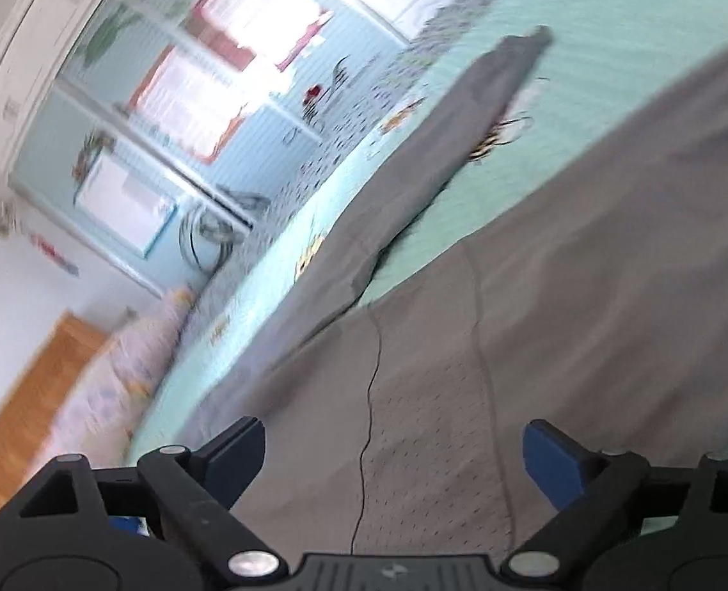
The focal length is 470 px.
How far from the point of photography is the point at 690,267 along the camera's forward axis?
15.5cm

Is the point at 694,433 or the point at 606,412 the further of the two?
the point at 606,412

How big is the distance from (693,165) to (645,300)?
0.071 meters

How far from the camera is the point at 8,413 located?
4.826 feet

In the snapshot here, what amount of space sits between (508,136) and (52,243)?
290.5 centimetres

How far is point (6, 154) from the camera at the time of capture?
2.383 metres

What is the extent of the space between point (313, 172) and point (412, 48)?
20.25 inches

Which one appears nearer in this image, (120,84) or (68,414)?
(68,414)

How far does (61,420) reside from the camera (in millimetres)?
1302

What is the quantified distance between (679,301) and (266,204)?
2.741m

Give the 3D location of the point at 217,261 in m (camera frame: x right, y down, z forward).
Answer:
(-0.907, -0.211, 2.869)

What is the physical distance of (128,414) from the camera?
4.238ft

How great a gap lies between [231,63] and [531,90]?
237.8cm

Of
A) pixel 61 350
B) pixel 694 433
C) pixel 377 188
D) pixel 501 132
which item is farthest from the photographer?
pixel 61 350

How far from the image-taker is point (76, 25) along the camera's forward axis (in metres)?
2.081

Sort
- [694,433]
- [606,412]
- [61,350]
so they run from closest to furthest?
[694,433], [606,412], [61,350]

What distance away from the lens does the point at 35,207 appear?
2.546 meters

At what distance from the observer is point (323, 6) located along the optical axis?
2.198 m

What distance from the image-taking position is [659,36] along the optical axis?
0.273 metres

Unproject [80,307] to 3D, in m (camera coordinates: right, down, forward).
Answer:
(-1.584, 0.056, 2.324)

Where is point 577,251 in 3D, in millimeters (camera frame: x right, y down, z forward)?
(103, -22, 214)

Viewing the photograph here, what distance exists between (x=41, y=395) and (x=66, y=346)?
331 mm

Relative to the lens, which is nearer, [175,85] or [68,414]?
[68,414]
